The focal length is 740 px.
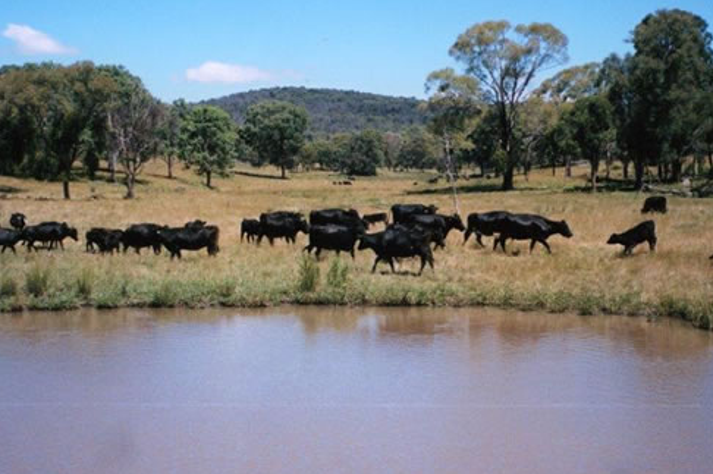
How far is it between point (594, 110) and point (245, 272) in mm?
48806

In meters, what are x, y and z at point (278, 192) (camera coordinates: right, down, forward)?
(-6.50, -3.63, 61.86)

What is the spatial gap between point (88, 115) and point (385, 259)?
4064cm

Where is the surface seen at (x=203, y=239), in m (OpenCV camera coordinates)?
(-4.68, 0.09, 22.79)

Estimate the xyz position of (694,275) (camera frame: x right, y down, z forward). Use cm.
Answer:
(812, 92, 1780)

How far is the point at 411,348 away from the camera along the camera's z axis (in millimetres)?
12949

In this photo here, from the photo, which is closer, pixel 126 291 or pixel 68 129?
pixel 126 291

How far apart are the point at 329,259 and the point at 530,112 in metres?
41.7

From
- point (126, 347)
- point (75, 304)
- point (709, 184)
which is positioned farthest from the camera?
point (709, 184)

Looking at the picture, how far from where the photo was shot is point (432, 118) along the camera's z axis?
6323 centimetres

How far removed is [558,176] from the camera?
77.9 m

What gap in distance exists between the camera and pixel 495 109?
204ft

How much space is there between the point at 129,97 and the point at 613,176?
4888cm

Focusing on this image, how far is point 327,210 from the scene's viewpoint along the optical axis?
2763 centimetres

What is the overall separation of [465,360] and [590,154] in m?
54.8

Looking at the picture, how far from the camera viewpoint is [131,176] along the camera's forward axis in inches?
2192

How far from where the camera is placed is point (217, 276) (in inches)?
718

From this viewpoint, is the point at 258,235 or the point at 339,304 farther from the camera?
the point at 258,235

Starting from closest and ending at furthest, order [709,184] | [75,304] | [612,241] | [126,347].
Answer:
[126,347] → [75,304] → [612,241] → [709,184]

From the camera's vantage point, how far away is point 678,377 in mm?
10931

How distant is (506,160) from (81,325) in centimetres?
4723

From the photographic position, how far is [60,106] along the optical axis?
5352 centimetres

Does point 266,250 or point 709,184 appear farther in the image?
point 709,184
